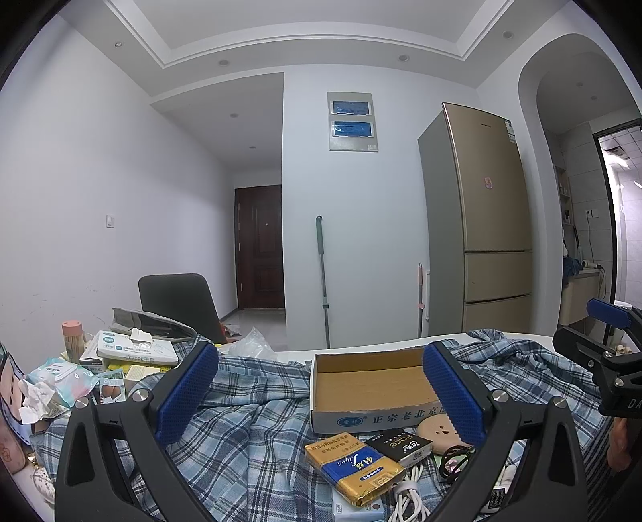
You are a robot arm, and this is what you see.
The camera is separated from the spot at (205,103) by 176 cm.
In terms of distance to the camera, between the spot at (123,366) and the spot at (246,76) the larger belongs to the spot at (246,76).
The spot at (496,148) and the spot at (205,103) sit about 240 cm from each other.
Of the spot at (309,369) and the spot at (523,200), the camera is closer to the spot at (309,369).
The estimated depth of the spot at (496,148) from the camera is 99 cm.
